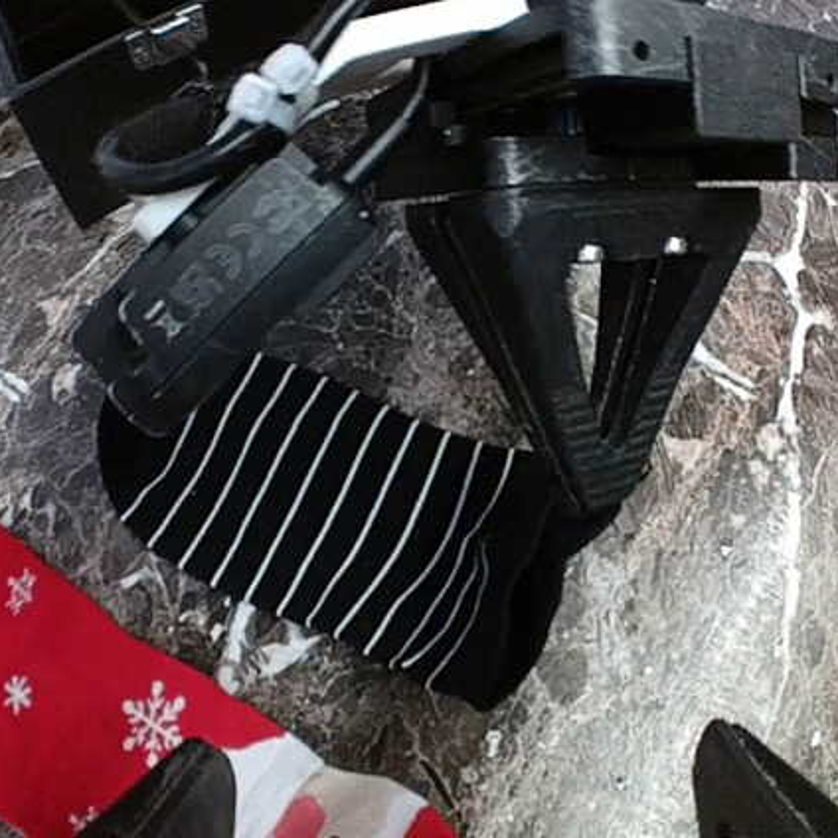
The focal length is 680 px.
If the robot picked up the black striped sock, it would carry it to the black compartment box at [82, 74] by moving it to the left in the frame.
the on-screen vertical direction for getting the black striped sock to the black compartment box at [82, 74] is up
